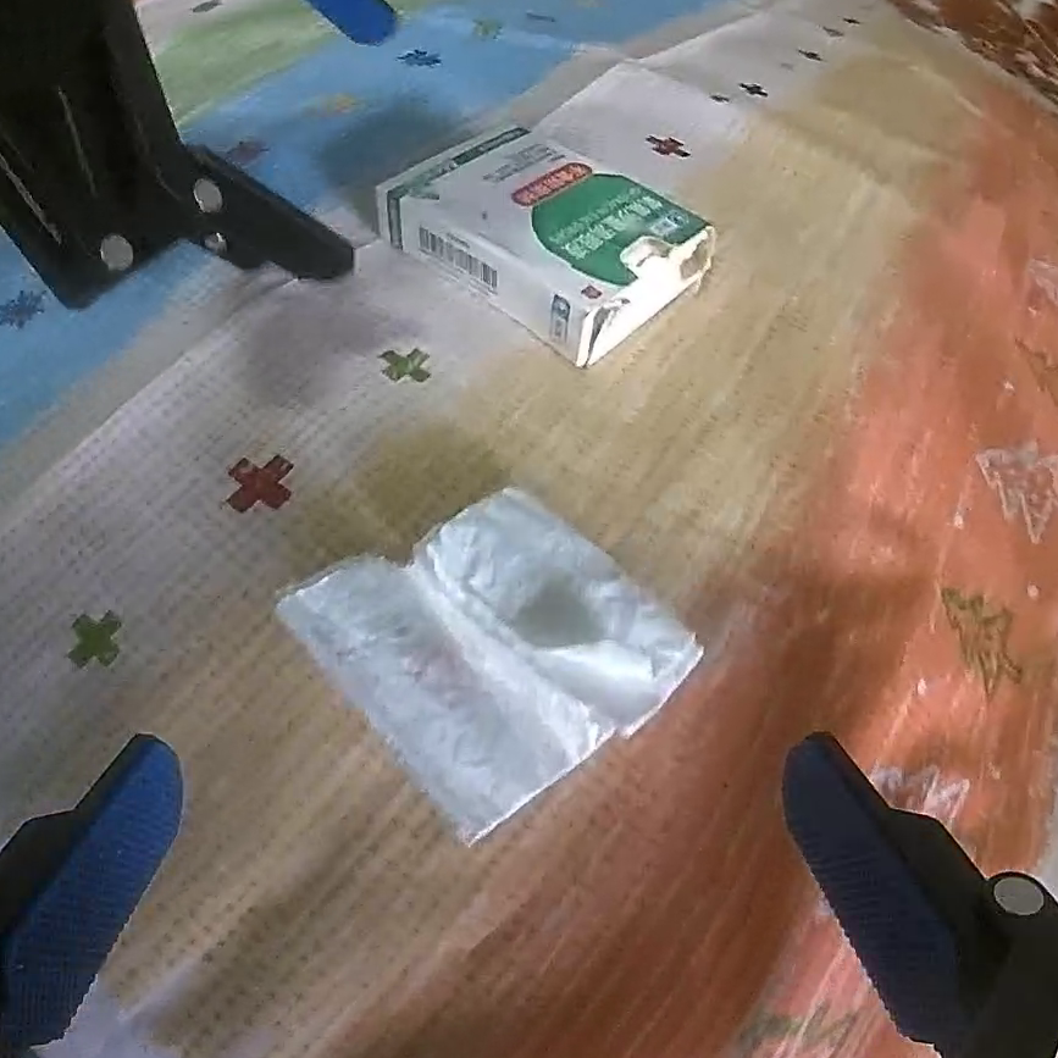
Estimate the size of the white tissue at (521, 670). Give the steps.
Actual size ≈ 5.9 cm
Edge pixels: (419, 546), (590, 753)
Size in the image = √((590 − 419)² + (753 − 546)²) = 268 px
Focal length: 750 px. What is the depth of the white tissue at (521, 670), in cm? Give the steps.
Depth = focal length × actual size / size in the image = 750 × 5.9 / 268 = 16.5 cm
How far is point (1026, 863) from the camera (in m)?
0.149
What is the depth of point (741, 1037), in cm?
12.7
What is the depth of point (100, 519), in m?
0.186
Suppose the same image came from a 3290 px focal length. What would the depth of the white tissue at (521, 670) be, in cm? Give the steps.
Depth = focal length × actual size / size in the image = 3290 × 5.9 / 268 = 72.4 cm
